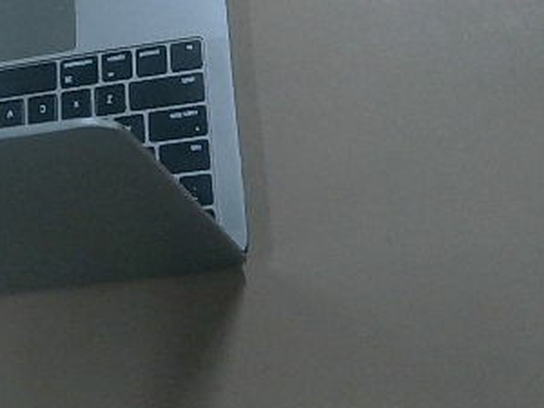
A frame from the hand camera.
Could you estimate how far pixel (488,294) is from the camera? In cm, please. Around 39.9 cm
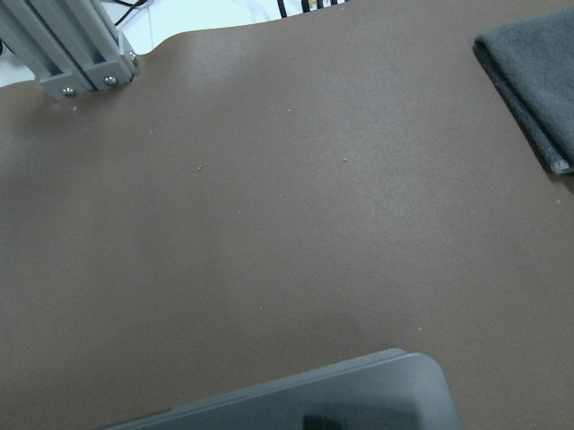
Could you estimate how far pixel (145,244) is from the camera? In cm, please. Around 26.5 cm
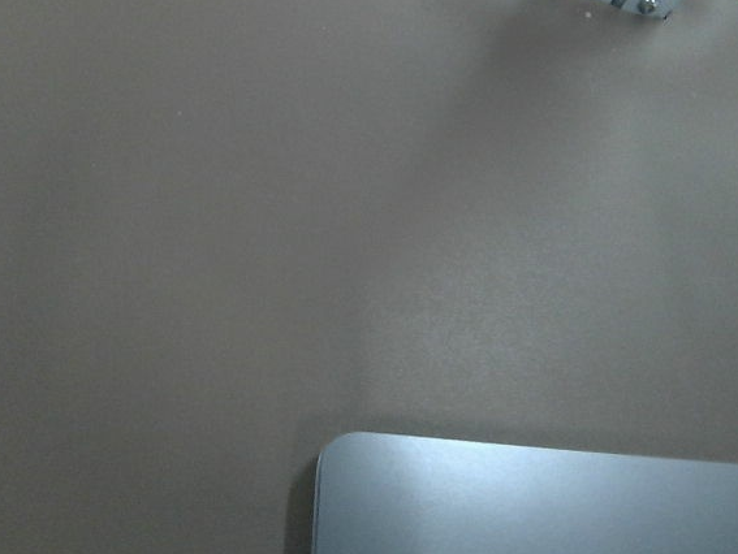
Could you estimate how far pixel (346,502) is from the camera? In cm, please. Around 17.3 cm
